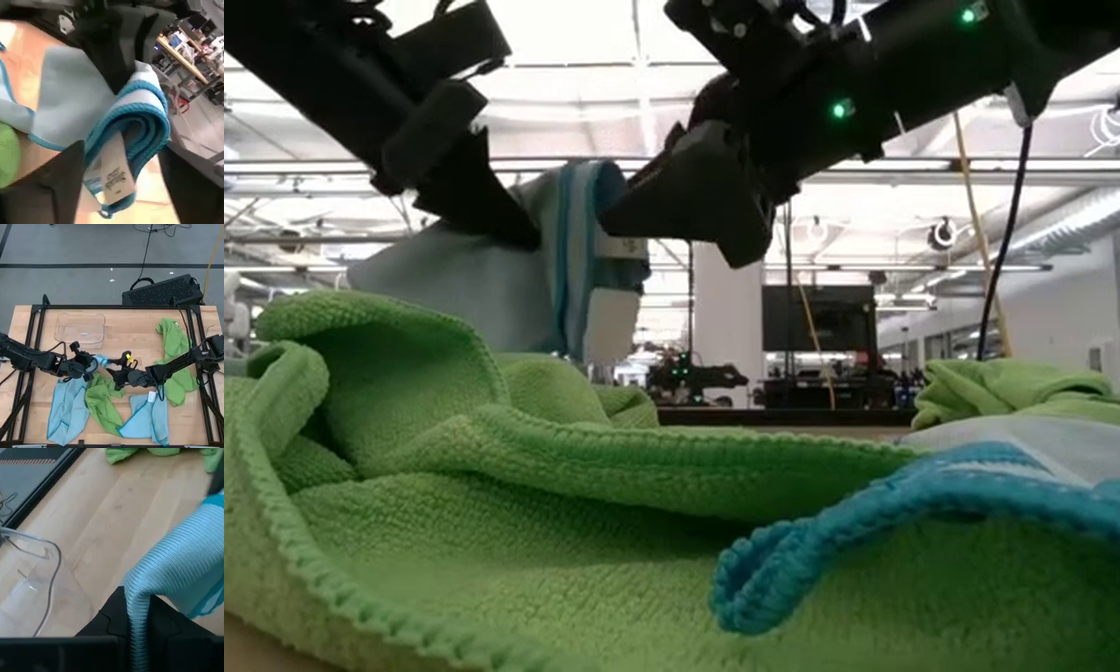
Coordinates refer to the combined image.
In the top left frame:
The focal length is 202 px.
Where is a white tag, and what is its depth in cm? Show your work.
Pixel: (113, 177)
Opposite edges: (110, 137), (120, 200)
Size in pixels = √((120 − 110)² + (200 − 137)²) = 64 px
Physical size ≈ 3.1 cm
Depth = focal length × physical size ÷ size in pixels = 202 × 3.1 ÷ 64 = 9.8 cm
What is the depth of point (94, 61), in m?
0.158
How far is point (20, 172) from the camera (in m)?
0.208
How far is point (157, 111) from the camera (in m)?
0.094
